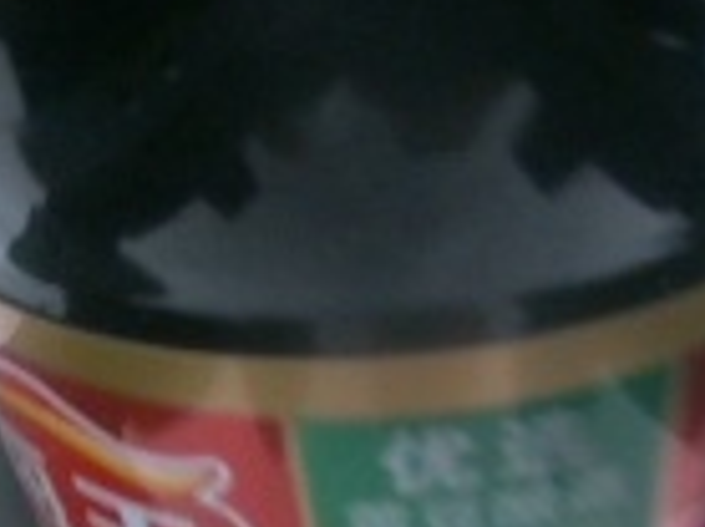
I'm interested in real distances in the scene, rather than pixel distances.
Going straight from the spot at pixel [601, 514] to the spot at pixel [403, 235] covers 2 cm.
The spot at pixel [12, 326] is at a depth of 4 cm.
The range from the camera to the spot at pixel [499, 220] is 4 cm.
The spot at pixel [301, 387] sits 4 cm from the camera.
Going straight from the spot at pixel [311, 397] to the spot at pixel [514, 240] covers 1 cm.
